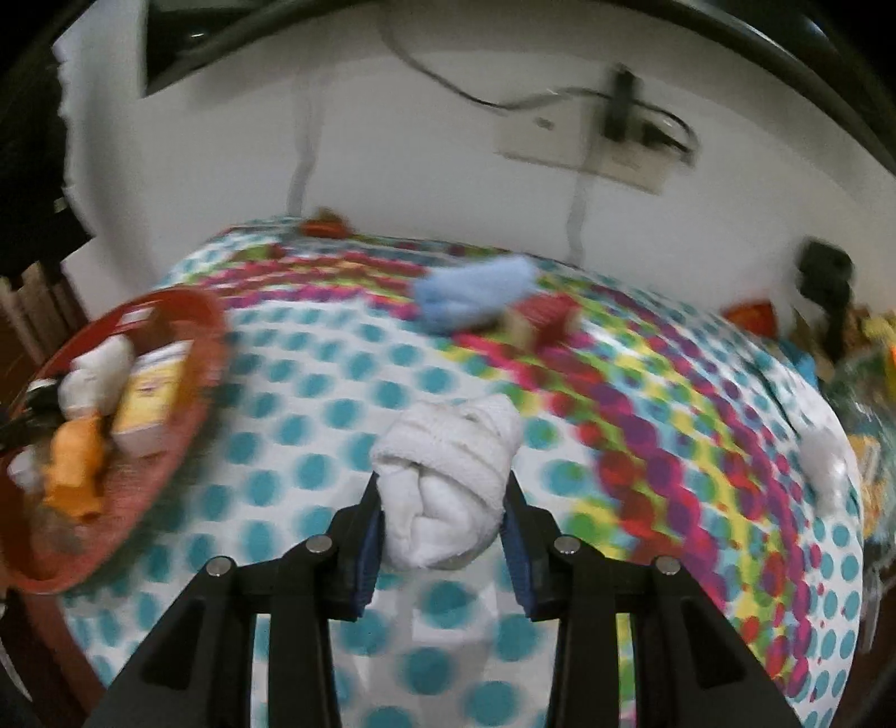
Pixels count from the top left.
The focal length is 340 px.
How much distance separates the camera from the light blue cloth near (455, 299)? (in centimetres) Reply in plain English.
From the viewpoint of this photo, the light blue cloth near (455, 299) is 26.0 cm away.

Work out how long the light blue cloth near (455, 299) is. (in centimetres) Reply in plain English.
The longest visible dimension of the light blue cloth near (455, 299) is 9.5 cm.

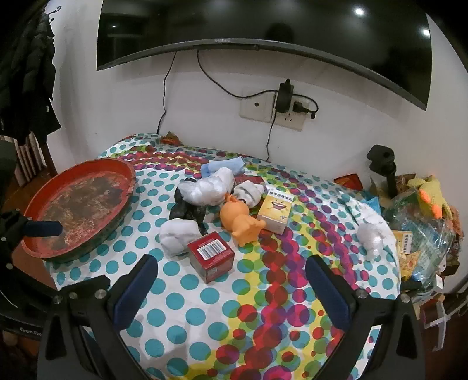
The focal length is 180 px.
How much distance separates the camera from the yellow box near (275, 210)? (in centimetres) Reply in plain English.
From the viewpoint of this photo, the yellow box near (275, 210) is 30.4 cm away.

